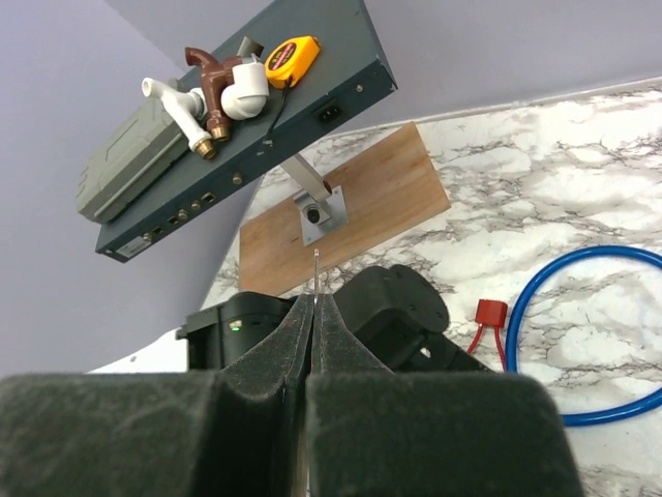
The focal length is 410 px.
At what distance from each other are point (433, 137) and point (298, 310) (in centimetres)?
67.5

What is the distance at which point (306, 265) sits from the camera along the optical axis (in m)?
0.74

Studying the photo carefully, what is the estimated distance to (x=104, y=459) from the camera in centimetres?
3.0

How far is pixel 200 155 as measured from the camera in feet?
1.61

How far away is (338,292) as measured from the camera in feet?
0.92

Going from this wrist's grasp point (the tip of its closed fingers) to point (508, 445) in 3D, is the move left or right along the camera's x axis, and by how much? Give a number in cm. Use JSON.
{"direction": "right", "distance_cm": 1.9}

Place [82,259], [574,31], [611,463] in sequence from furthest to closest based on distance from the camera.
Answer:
[82,259], [574,31], [611,463]

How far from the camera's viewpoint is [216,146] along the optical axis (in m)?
0.47

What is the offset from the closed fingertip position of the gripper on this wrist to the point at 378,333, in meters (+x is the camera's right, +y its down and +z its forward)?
(0.034, 0.034, 0.111)

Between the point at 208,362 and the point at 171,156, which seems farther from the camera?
the point at 171,156

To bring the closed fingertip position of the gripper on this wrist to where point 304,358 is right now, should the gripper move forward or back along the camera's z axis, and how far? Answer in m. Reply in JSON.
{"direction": "back", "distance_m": 0.060}

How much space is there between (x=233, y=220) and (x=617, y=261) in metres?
0.79

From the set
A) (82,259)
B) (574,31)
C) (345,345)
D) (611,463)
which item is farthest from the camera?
(82,259)

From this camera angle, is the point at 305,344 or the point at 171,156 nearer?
the point at 305,344

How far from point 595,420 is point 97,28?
0.98 m

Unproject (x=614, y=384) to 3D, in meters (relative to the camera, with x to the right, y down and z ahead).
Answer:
(0.288, 0.137, 0.411)

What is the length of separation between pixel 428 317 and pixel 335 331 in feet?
0.57

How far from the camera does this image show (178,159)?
1.702 ft

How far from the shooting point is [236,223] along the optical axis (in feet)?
3.31

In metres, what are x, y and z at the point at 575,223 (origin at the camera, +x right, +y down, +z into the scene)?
(0.308, -0.035, 0.513)

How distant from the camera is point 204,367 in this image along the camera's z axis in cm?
26.4

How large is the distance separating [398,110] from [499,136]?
0.704 feet

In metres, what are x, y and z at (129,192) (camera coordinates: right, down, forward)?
(-0.263, -0.076, 0.521)

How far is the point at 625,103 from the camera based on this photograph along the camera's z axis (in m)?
0.55

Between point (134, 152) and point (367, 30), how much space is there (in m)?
0.31

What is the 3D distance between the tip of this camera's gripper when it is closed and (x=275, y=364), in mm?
65

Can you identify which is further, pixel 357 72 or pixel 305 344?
pixel 357 72
